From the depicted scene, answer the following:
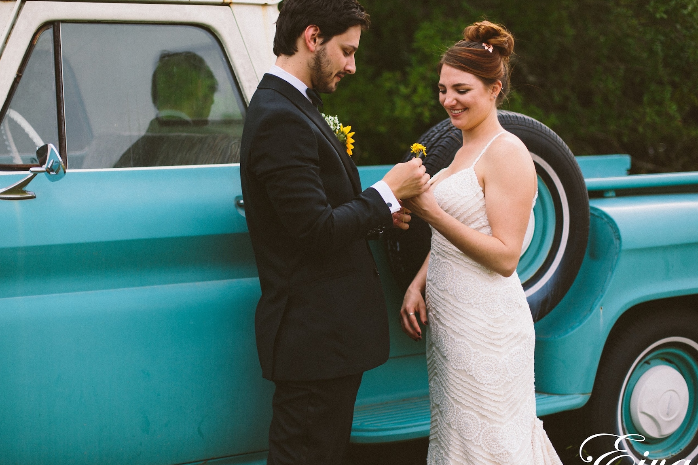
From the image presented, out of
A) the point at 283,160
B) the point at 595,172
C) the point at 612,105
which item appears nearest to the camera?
the point at 283,160

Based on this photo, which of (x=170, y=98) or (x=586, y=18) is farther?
(x=586, y=18)

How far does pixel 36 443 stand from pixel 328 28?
5.22 feet

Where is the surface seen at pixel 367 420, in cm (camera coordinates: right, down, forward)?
(7, 71, 263)

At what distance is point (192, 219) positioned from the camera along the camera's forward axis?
7.87ft

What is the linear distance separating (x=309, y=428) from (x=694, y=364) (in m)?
2.14

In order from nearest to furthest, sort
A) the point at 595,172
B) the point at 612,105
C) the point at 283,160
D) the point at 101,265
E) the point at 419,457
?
the point at 283,160
the point at 101,265
the point at 419,457
the point at 595,172
the point at 612,105

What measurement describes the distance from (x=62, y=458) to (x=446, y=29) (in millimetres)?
5777

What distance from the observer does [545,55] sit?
26.3 ft

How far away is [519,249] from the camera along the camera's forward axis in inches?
91.0

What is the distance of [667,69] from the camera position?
21.7 ft

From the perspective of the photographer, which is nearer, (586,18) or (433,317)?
(433,317)

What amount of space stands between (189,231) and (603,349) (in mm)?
1894

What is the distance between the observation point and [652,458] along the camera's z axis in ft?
10.5

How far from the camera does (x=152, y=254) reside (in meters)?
2.36

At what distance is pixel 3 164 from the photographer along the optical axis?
2.22m

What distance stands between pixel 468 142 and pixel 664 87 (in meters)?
5.48

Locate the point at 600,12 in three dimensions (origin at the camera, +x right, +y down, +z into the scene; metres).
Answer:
(2.90, -2.54, 8.02)

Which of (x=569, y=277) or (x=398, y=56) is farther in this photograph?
(x=398, y=56)

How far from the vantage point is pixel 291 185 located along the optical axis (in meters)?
1.89

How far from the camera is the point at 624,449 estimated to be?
3115mm

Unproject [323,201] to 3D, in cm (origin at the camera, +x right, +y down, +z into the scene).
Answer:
(-7, -9, 193)

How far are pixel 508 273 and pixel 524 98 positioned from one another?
6.23 m
